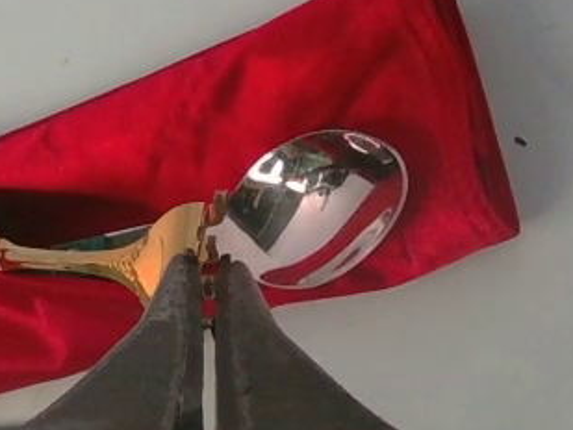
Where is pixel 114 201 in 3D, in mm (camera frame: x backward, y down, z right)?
(-250, -4, -55)

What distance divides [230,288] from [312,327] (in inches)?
4.47

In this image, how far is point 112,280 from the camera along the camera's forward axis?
23.0 centimetres

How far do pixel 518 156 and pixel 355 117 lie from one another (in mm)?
45

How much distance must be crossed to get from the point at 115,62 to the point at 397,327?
0.133 m

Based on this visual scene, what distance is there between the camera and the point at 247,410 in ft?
0.267

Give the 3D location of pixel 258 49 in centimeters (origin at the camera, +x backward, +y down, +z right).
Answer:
(-22.1, -4.6, -0.8)

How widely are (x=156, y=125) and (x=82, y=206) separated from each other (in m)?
0.040

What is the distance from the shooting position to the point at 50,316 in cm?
24.1

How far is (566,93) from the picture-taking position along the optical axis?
0.714ft

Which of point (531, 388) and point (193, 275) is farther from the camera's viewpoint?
point (531, 388)

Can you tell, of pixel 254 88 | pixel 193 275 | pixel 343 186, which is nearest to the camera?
pixel 193 275

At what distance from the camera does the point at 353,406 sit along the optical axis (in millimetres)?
83

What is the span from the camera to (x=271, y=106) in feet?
0.737

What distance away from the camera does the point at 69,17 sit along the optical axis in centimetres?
28.6

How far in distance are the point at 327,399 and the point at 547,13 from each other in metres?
0.169

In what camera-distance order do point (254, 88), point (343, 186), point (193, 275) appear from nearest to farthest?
point (193, 275) < point (343, 186) < point (254, 88)

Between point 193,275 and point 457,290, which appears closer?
point 193,275

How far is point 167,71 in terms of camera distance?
23.7 cm

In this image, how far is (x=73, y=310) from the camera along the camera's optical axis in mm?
238

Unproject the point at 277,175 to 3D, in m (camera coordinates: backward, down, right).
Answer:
(-0.207, -0.010, -0.003)

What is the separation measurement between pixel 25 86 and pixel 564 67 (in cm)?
18.6
